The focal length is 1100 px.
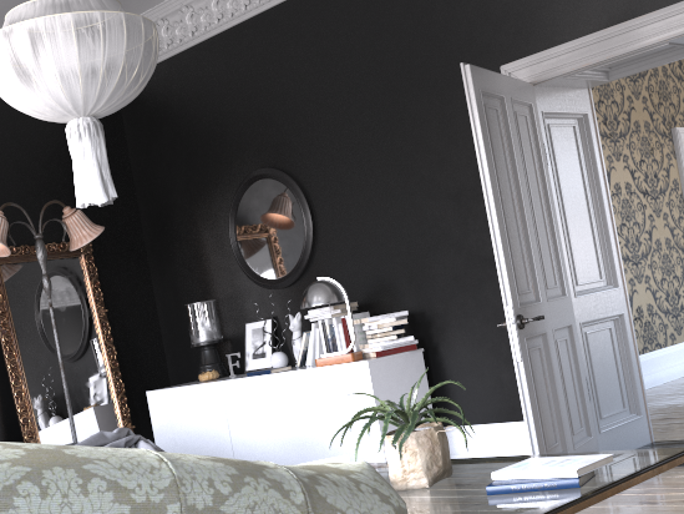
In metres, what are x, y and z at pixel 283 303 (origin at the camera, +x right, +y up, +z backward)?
(-0.45, -0.36, -8.44)

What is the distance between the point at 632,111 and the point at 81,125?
303 inches

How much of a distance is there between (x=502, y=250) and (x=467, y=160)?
4.83ft

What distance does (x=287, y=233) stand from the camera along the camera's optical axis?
831 centimetres

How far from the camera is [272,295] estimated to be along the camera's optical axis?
8.52 meters

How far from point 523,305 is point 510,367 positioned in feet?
3.91

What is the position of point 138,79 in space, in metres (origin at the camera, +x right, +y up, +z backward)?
(-0.88, 0.77, -4.84)

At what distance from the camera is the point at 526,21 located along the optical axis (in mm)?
6798

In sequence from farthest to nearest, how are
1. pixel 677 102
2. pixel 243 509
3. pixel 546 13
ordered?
pixel 677 102, pixel 546 13, pixel 243 509

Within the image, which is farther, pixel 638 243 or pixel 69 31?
pixel 638 243

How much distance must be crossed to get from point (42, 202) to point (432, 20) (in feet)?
11.7

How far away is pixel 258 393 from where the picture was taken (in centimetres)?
774

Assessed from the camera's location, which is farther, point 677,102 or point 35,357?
point 677,102

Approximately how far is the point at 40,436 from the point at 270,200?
2.52 metres

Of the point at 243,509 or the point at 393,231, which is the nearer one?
the point at 243,509

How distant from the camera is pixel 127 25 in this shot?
4.67 meters

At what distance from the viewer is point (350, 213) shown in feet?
25.9

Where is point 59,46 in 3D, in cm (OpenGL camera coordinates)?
(-116, 85, -454)

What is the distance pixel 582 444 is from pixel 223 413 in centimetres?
279

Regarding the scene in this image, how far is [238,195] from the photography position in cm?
861

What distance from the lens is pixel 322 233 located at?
8.10 m

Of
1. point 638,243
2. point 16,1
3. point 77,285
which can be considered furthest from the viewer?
point 638,243

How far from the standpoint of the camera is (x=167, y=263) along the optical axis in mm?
9367
